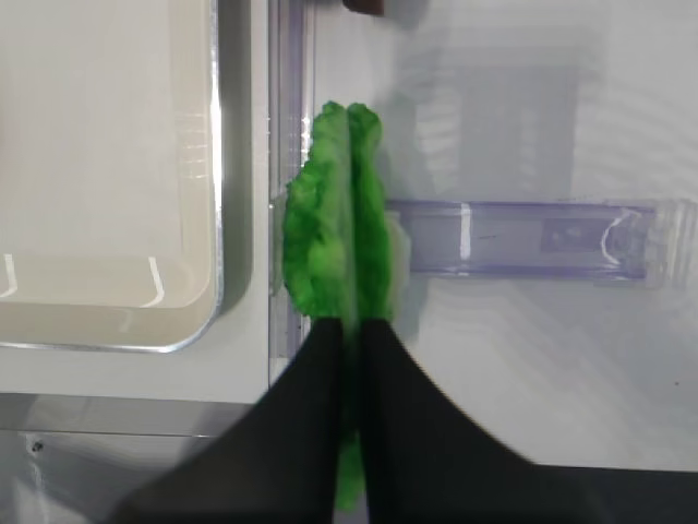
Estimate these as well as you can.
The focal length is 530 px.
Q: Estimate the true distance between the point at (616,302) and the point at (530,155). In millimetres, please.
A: 80 mm.
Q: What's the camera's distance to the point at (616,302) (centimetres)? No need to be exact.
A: 24 cm.
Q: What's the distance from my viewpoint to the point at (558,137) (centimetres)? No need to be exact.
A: 23 cm.
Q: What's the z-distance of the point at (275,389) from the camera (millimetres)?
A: 87 mm.
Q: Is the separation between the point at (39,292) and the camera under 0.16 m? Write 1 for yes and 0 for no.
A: 0
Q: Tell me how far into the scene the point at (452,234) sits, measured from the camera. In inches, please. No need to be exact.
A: 9 in.
